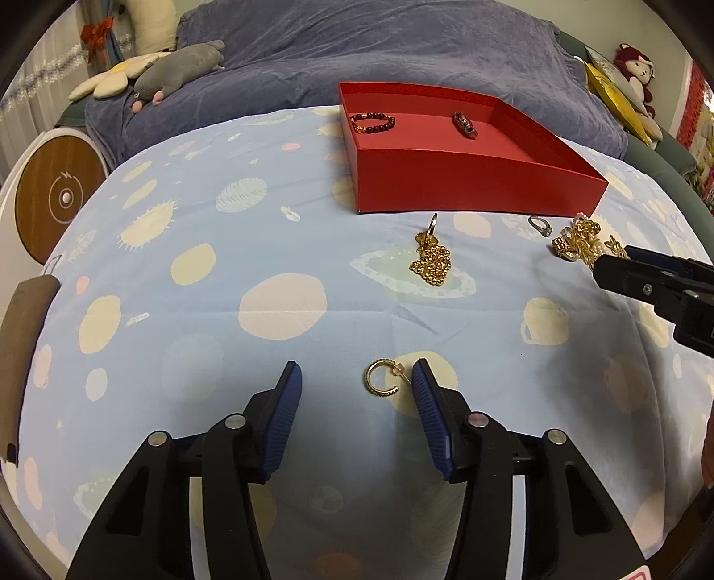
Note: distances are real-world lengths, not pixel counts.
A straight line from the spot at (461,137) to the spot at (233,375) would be 0.345 metres long.
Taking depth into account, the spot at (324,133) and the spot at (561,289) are 0.287 metres apart.
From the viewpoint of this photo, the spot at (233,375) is 0.123 metres away.
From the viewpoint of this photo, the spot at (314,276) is 0.157 metres away.
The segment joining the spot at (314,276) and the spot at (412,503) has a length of 0.128 metres.
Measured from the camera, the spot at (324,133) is 0.278 metres away.
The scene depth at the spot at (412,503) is 0.091 metres.
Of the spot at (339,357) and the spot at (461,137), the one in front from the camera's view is the spot at (339,357).
